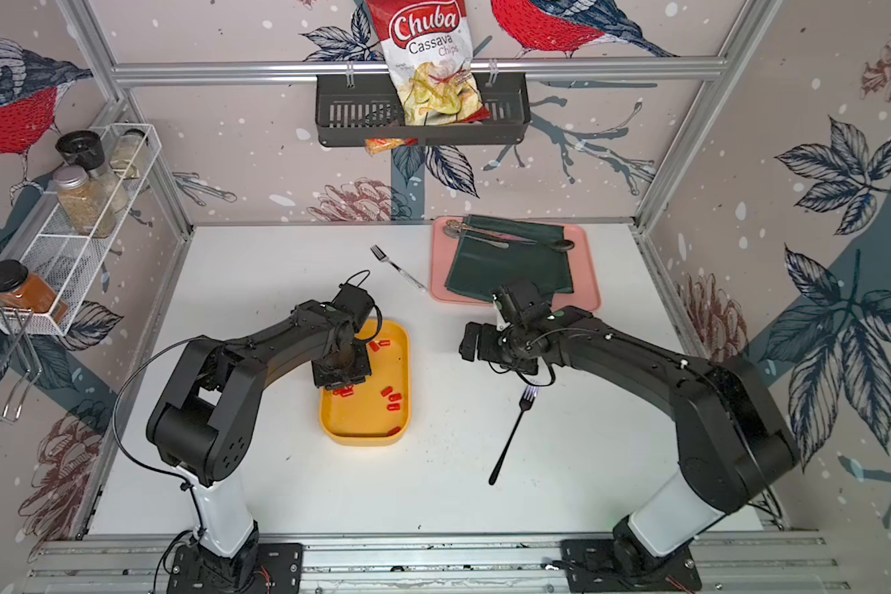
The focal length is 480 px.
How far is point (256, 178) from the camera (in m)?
1.172
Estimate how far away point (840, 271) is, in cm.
72.8
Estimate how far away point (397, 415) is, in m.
0.909
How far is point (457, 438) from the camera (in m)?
0.882
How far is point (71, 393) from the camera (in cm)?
86.1
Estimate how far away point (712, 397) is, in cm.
46.3
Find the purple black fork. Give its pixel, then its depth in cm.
(529, 395), 92.8 cm
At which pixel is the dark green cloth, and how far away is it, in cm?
(479, 267), 114.9 cm
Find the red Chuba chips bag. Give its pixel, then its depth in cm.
(424, 27), 83.0 cm
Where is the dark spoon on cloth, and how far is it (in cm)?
(457, 227), 120.9 cm
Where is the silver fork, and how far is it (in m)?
(420, 286), 1.101 m
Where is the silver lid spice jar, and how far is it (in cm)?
(80, 196), 72.2 cm
